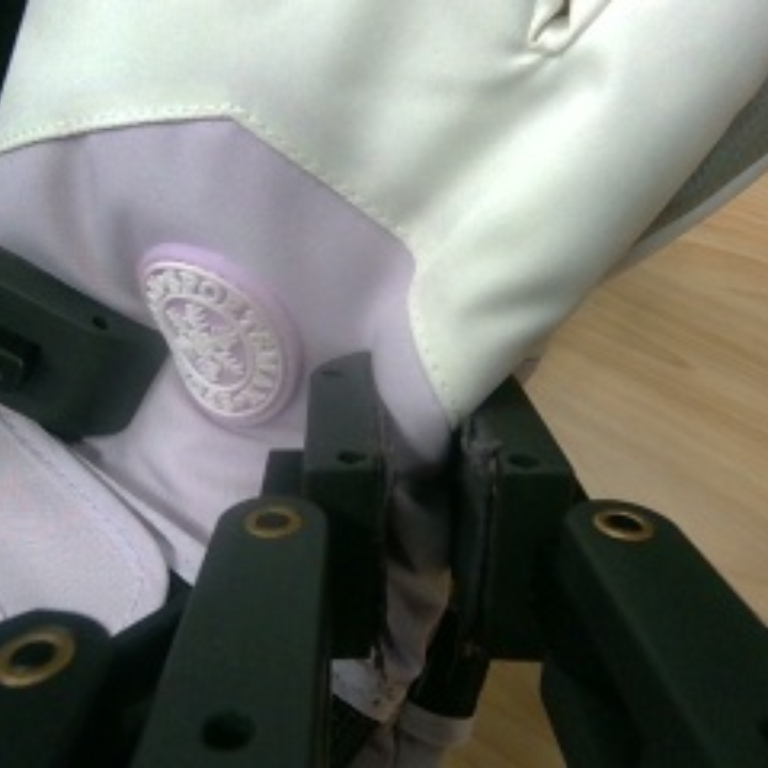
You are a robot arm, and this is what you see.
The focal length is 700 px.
If this image loads line by line from the top down, which of the round embossed badge at 222,340 or the glove at 363,174 appears on screen first? the glove
A box must be placed so both the round embossed badge at 222,340 and the glove at 363,174 are to its right in the image. Which one should it sit just beside, the glove at 363,174 or the round embossed badge at 222,340? the round embossed badge
Suppose a half-photo thumbnail must exclude the round embossed badge at 222,340. Which half, right or left, should it show? right
